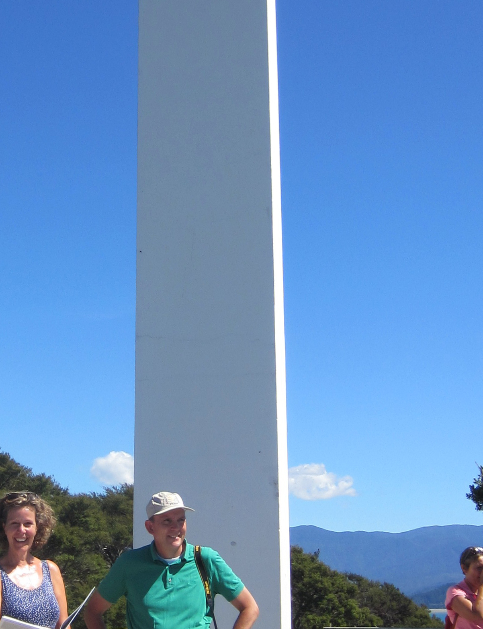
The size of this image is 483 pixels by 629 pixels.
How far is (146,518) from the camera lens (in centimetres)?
392

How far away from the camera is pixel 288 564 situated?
496cm

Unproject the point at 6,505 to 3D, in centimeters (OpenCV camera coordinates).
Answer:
(-76, 62, 296)

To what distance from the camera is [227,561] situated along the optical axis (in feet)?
17.0

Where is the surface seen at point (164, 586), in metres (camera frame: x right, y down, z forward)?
(-0.26, 0.90, 3.11)

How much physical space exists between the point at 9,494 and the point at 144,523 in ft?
5.63

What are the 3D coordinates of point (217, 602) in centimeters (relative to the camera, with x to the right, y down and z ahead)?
(-14, 156, 512)

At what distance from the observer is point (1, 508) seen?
2.98 meters

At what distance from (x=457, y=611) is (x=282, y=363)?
1.56 m

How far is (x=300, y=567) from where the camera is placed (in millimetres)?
28450

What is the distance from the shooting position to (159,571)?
3123 millimetres

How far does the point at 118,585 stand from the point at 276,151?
309 centimetres

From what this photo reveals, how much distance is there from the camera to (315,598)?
91.4 ft

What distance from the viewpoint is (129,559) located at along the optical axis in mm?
3127

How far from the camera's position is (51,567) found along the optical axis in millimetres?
3102
